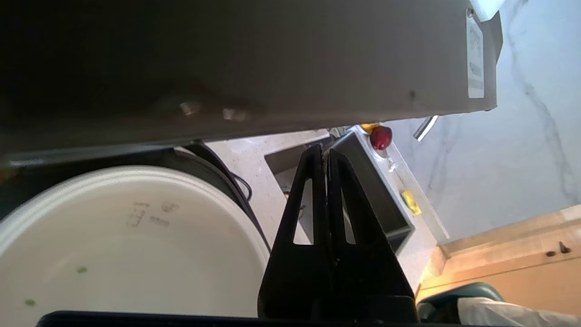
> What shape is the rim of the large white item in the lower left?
Its rim is round.
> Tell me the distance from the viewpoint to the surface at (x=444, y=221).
The surface at (x=444, y=221) sits 1.061m from the camera.
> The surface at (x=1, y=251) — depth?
The surface at (x=1, y=251) sits 0.182m from the camera.
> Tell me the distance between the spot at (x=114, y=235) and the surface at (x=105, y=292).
Straight-line distance, the spot at (x=114, y=235) to the surface at (x=105, y=292): 0.056m.
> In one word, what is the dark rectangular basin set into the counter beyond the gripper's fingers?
Sink
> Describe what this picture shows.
A black gripper points toward a kitchen counter with a dark sink, with a big white round item at the lower left and a dark panel across the top.
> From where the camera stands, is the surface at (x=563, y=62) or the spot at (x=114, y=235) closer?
Measured from the camera, the closer of the surface at (x=563, y=62) and the spot at (x=114, y=235) is the spot at (x=114, y=235).
